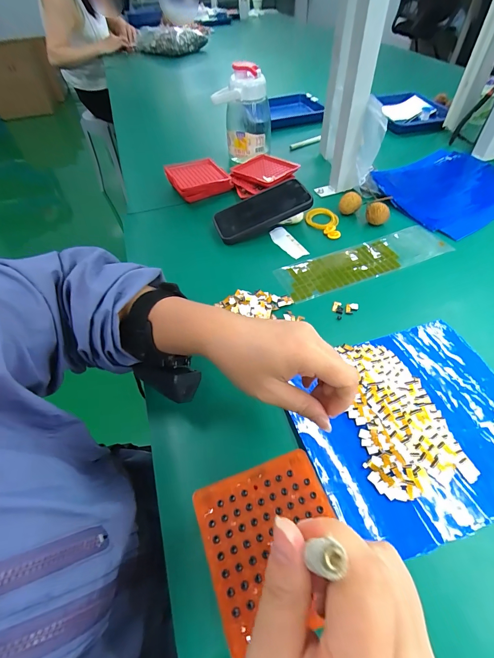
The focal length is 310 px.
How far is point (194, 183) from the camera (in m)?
0.564
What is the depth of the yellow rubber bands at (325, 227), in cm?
51.8
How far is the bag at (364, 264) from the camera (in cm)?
46.4
